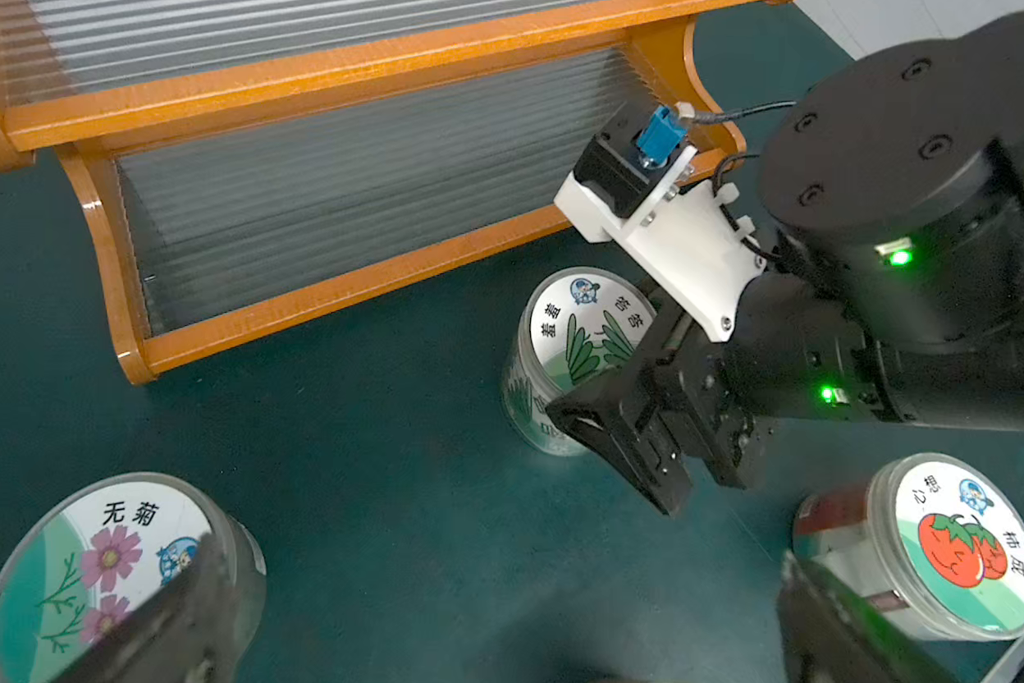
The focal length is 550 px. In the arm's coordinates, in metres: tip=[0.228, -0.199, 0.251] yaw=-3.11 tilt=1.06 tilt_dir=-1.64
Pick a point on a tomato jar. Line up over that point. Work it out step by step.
Tomato jar: at (919, 535)
Going straight down, the gripper lands at: (428, 639)
Offset right in the image ≈ 0.242 m
Offset up in the image ≈ 0.040 m
Image right, in the arm's axes = (cos(yaw), sin(yaw)) = (cos(-3.11), sin(-3.11)) = (-1.000, -0.032)
Image up, in the arm's axes = (-sin(yaw), cos(yaw)) = (0.032, -1.000)
Move = offset right · image right + offset up · image up = 0.242 · (-1.000, -0.032) + 0.040 · (0.032, -1.000) = (-0.241, -0.048) m
Target = tip + move = (0.228, -0.199) + (-0.241, -0.048) = (-0.013, -0.247) m
Length of the move = √((-0.241)² + (-0.048)²) = 0.246 m
Lined up to begin with (within 0.02 m)? 0.246 ≥ 0.02, so no
